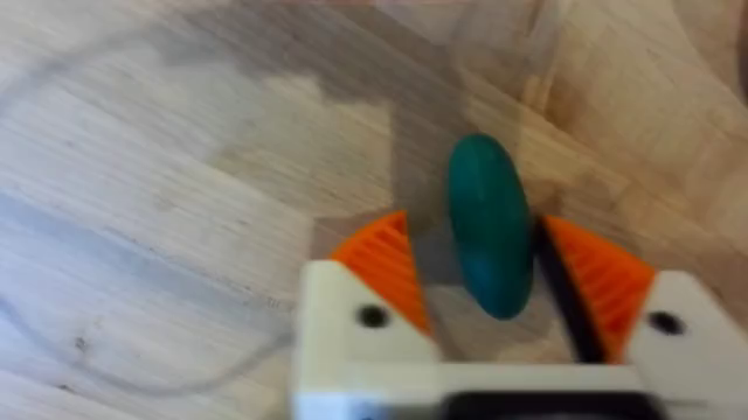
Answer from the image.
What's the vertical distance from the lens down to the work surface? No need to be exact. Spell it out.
nineteen centimetres
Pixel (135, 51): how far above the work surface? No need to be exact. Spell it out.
zero centimetres
